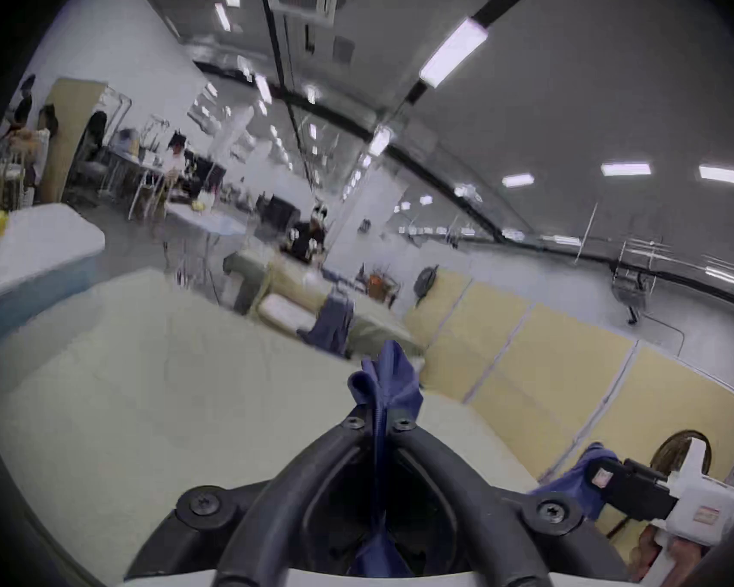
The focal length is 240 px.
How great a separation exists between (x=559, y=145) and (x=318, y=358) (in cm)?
589.4

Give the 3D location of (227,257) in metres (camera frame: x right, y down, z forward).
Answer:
(-1.227, -0.317, 1.935)

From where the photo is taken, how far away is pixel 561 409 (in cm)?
110.8

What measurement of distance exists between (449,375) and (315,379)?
167.1 cm

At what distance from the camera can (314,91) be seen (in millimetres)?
5600

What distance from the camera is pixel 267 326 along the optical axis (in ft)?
4.447

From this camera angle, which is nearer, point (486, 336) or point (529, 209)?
point (486, 336)

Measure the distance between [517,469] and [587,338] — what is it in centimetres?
96.3

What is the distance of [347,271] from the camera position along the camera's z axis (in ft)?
23.087

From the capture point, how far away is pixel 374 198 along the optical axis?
664.7cm

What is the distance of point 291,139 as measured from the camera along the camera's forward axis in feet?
23.493

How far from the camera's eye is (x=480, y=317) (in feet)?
7.376

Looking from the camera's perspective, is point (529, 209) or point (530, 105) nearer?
point (530, 105)

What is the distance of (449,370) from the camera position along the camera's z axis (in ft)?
7.371

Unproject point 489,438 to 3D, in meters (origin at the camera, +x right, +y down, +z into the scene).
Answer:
(0.707, 0.855, 1.158)

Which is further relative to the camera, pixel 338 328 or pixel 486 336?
pixel 486 336

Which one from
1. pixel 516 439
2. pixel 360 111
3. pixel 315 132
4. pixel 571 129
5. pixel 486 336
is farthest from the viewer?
pixel 315 132

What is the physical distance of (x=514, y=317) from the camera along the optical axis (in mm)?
1864

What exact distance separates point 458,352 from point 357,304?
47.14 inches

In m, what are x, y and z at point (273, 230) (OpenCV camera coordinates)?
(-3.242, -2.176, 7.977)

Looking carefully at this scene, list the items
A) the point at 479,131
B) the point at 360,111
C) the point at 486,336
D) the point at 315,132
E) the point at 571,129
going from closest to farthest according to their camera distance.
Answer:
the point at 486,336 < the point at 571,129 < the point at 479,131 < the point at 360,111 < the point at 315,132

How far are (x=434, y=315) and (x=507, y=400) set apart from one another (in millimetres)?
1578

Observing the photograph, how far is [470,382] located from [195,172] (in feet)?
23.089
